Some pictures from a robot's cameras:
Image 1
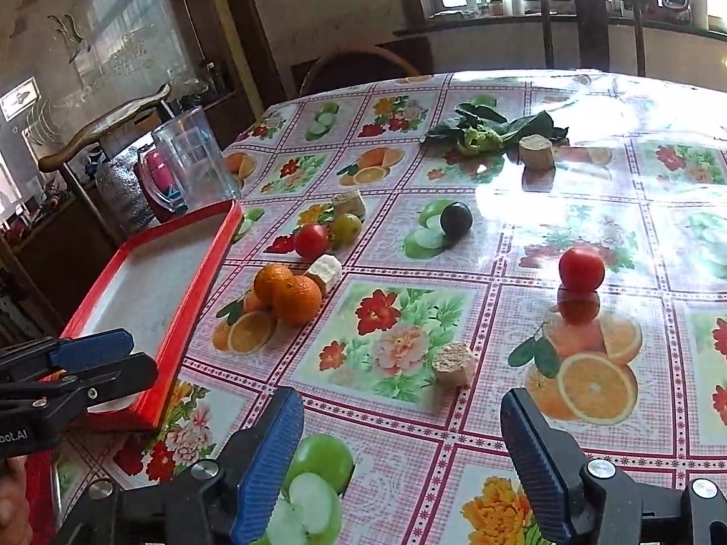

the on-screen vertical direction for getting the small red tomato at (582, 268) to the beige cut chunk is down
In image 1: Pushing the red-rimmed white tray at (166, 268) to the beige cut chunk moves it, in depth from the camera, closer
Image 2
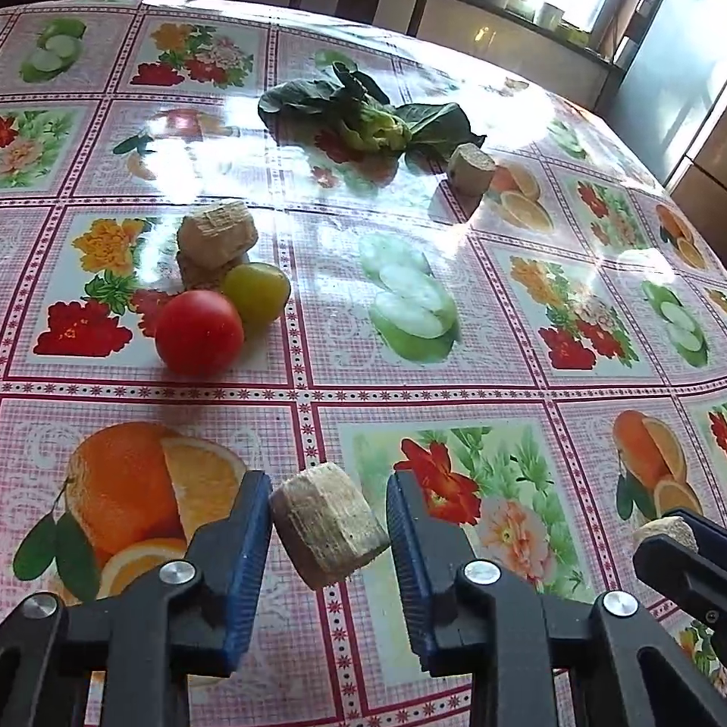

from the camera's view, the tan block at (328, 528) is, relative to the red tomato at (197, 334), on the right.
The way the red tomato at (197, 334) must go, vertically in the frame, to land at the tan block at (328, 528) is down.
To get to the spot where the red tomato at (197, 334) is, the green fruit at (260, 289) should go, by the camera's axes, 1.9 cm left, 1.9 cm down and 2.4 cm back.
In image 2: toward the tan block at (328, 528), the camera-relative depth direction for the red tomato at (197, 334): closer
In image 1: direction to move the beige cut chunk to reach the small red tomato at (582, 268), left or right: right
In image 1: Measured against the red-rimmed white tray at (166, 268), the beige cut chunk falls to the right in the image.
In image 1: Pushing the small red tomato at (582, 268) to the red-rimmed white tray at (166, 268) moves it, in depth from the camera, farther
